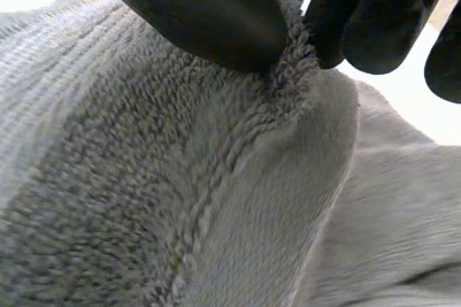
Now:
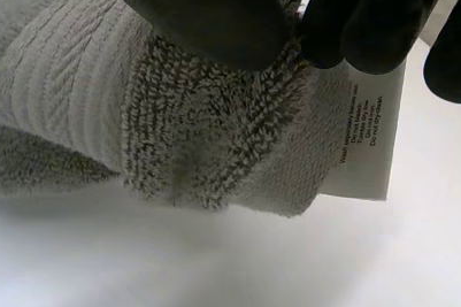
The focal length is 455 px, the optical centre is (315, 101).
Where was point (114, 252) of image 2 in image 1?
out of view
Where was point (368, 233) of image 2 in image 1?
out of view
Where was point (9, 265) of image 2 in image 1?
out of view
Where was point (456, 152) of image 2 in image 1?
out of view
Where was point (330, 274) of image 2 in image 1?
out of view
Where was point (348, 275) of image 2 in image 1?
out of view
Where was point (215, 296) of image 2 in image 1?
out of view
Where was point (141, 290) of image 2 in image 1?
out of view
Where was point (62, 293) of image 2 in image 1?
out of view
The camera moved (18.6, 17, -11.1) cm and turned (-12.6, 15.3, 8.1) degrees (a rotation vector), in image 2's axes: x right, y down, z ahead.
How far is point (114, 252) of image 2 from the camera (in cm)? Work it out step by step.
Match in image 1: out of view, so can't triangulate
Depth ≈ 21.8 cm
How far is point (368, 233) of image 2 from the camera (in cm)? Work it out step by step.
Match in image 1: out of view, so can't triangulate
Depth ≈ 31.8 cm
